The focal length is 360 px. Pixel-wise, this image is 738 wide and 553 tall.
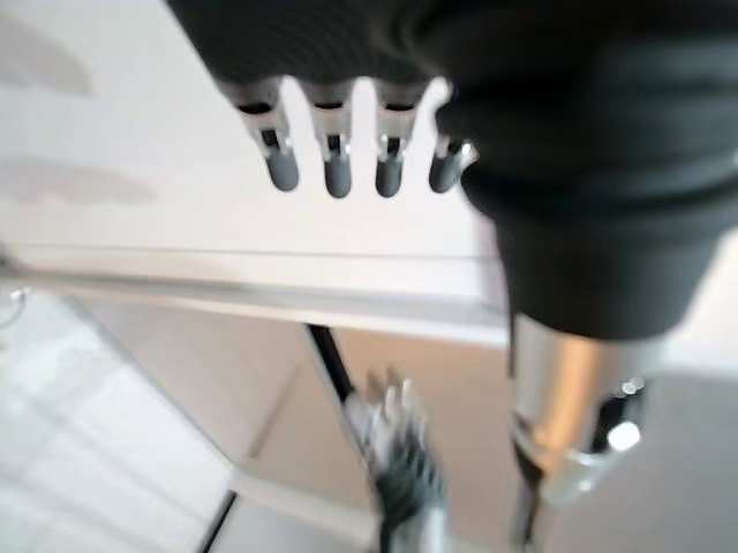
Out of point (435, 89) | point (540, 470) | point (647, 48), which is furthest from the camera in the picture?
point (435, 89)

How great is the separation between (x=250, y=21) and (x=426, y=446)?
33.3 cm

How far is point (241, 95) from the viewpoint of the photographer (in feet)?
0.328

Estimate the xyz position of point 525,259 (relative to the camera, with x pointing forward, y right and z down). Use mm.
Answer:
(62, 26, -6)

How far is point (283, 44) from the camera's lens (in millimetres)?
64

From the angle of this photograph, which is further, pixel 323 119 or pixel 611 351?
pixel 323 119

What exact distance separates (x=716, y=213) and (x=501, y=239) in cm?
2.9

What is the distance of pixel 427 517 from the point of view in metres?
0.302

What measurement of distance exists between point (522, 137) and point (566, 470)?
8.6cm

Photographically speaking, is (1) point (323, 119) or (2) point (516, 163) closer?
(2) point (516, 163)

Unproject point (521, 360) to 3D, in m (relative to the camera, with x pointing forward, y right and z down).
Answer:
(0.081, 0.032, 0.014)

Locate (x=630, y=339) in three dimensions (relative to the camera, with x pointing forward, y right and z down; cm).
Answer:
(6.4, 4.5, 0.7)

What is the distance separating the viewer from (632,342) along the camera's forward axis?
0.064 meters

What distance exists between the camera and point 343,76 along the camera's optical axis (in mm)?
68

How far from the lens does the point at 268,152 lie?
14.7cm

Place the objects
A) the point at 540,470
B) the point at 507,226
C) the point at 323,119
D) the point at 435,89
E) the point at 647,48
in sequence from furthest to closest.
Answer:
the point at 435,89
the point at 323,119
the point at 540,470
the point at 507,226
the point at 647,48

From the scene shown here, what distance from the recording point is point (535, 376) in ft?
0.259

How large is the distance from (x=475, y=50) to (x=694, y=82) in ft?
0.084

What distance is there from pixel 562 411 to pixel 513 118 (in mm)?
63

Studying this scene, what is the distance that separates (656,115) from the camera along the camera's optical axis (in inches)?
1.68

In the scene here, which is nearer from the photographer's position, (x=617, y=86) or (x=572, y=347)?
(x=617, y=86)

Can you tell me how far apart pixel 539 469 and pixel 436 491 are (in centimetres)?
24.3

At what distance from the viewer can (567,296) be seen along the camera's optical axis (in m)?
0.062
